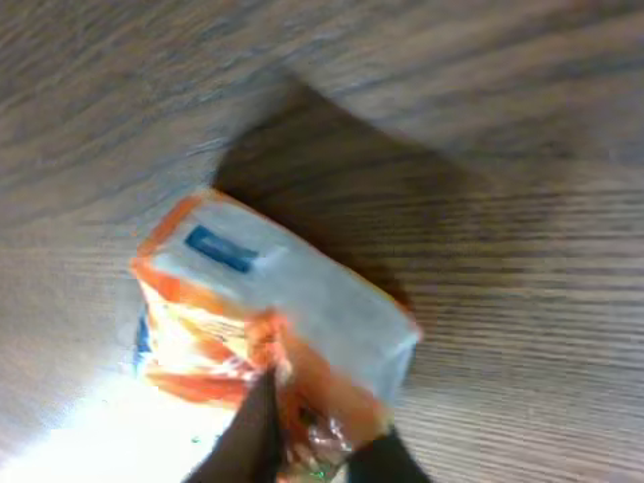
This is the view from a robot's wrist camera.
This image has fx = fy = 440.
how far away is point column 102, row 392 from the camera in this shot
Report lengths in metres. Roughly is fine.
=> About 0.18 metres.
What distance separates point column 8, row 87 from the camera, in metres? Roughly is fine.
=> Approximately 0.10 metres.
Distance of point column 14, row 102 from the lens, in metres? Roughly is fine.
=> Looks like 0.11 metres.
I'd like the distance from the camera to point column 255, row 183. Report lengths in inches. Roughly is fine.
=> It's 3 inches away.
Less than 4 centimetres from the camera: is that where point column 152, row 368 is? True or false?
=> False.
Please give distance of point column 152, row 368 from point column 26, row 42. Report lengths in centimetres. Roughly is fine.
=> The distance is about 8 centimetres.
